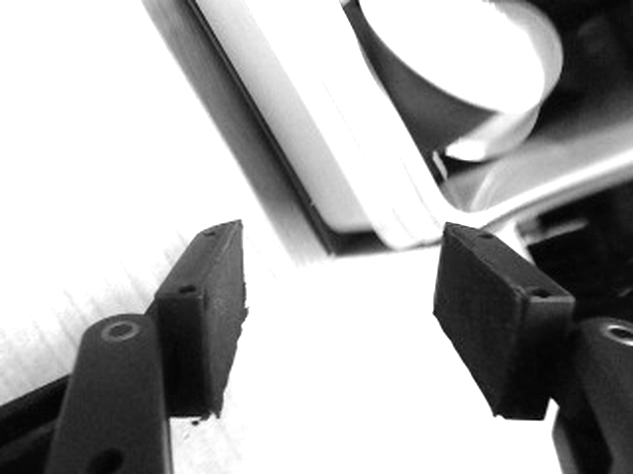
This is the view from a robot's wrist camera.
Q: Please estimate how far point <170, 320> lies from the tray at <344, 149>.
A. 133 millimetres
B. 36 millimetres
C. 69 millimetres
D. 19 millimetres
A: C. 69 millimetres
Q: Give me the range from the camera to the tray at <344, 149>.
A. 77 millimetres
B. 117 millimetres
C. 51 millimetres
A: B. 117 millimetres
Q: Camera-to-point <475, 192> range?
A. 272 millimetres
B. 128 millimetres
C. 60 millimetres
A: B. 128 millimetres
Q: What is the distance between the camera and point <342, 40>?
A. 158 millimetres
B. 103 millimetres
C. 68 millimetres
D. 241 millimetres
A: B. 103 millimetres
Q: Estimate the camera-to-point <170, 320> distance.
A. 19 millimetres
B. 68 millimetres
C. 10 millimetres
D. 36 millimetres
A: B. 68 millimetres
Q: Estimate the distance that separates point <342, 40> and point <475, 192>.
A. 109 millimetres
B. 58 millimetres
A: B. 58 millimetres
